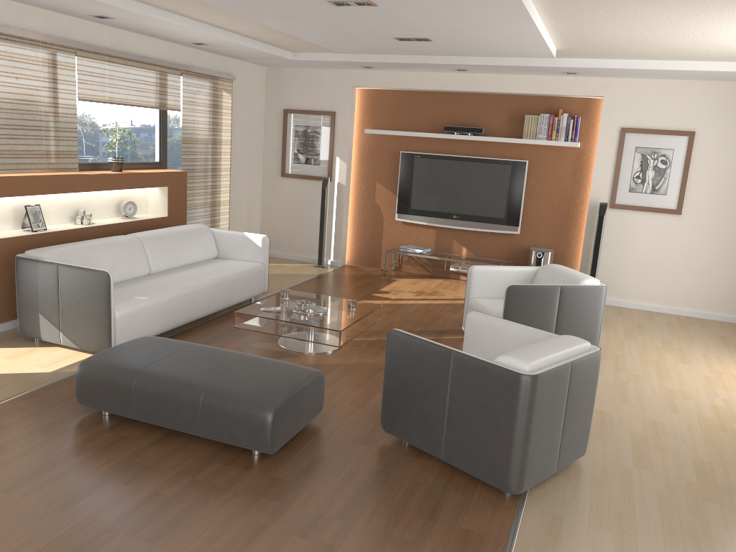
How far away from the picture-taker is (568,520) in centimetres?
297

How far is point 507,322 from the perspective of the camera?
3817 millimetres

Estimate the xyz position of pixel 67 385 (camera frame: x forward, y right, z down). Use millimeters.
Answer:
(4078, -1920, 701)

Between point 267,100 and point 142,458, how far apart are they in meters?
6.14

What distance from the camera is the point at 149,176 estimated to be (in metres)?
6.39

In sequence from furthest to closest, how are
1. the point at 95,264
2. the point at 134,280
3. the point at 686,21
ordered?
the point at 134,280
the point at 95,264
the point at 686,21

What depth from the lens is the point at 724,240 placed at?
6.83 metres

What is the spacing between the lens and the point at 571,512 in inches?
119

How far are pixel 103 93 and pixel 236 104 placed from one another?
2.26 metres

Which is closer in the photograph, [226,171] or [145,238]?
[145,238]

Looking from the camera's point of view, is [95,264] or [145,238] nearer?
[95,264]

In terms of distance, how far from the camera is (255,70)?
8148 millimetres

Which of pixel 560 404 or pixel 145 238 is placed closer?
pixel 560 404

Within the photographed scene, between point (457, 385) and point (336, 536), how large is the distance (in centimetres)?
95

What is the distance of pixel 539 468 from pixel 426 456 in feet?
2.06

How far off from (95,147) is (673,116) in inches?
234

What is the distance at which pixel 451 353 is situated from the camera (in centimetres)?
323

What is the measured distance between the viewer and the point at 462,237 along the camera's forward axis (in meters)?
8.09

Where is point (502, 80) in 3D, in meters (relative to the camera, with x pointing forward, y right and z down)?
(7.35, 1.55, -2.25)

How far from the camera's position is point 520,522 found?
292 centimetres

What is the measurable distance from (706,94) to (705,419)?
395 centimetres

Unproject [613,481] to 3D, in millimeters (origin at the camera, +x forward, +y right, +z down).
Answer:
(3347, 1289, 1081)

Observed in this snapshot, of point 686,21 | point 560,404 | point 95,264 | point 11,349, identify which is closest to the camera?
point 560,404
